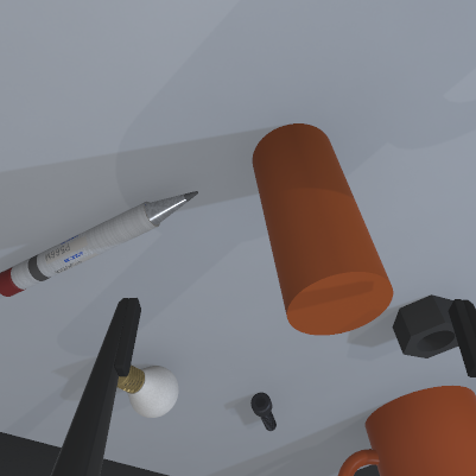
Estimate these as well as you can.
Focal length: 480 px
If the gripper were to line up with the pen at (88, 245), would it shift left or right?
Left
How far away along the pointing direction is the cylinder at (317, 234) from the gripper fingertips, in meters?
Approximately 0.019 m
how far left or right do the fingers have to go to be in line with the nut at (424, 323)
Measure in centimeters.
Right: 7.4 cm
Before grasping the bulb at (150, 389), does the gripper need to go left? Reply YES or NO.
YES
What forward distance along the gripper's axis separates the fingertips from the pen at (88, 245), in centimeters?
Approximately 4.6 cm
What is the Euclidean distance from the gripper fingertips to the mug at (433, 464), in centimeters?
Approximately 26.1 cm
